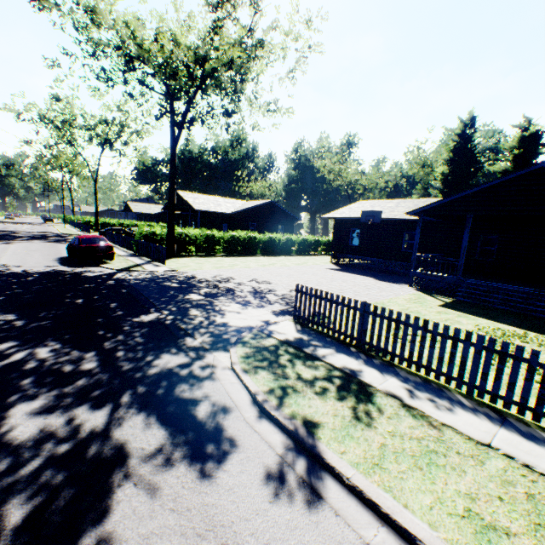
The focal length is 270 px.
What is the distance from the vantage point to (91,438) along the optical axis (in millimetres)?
3664

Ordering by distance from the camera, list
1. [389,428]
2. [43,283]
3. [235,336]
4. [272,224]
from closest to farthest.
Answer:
[389,428]
[235,336]
[43,283]
[272,224]

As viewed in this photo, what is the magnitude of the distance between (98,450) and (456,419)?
5.34 metres

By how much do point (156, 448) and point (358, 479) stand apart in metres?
2.59

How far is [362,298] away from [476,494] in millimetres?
10140

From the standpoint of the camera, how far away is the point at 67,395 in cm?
448

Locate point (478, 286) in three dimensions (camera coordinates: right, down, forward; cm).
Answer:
(1087, 74, 1440)

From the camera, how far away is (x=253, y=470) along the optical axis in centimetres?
338

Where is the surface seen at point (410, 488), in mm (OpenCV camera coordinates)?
(1611, 2513, 3172)

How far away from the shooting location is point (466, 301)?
13.4 meters

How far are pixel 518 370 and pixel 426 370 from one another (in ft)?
5.09

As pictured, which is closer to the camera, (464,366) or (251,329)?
(464,366)

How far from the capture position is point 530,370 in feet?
15.2

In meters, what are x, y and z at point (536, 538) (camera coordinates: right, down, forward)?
(2.64, 2.66, 2.72)

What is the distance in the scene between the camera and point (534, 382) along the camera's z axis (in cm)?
609

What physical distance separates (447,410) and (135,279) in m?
13.1

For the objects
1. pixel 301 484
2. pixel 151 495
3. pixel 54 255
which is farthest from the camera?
pixel 54 255

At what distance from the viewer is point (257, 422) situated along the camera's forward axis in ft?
13.9

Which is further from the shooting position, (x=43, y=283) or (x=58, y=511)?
(x=43, y=283)

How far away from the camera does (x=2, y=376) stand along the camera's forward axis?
4.85 meters

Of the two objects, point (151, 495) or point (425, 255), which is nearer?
point (151, 495)

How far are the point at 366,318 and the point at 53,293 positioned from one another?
1097 cm

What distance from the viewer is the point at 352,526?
111 inches
